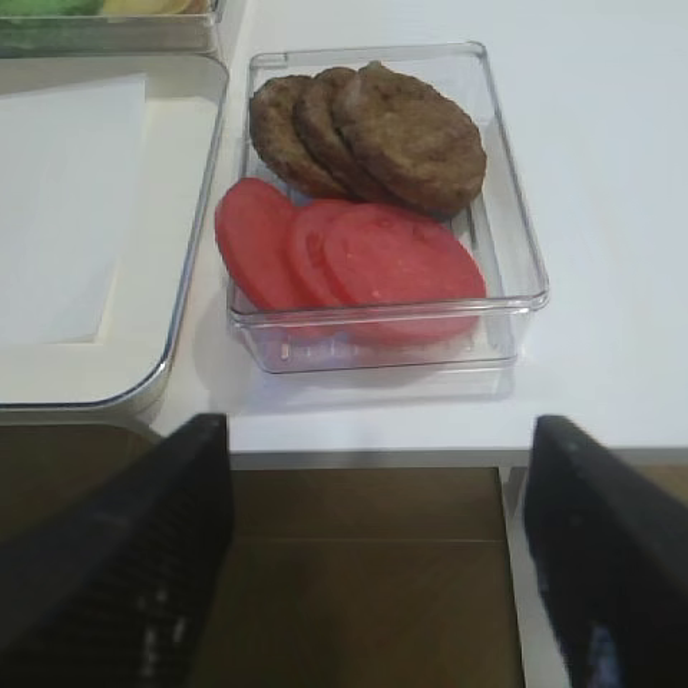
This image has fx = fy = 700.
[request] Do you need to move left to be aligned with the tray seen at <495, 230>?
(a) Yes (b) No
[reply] b
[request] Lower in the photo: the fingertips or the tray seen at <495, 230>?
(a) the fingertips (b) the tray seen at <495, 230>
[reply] a
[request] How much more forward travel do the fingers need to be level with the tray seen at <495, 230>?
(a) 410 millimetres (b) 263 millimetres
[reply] b
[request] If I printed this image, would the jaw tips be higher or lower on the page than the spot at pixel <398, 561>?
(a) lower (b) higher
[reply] b
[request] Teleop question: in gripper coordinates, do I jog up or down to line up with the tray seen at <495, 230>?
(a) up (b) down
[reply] b
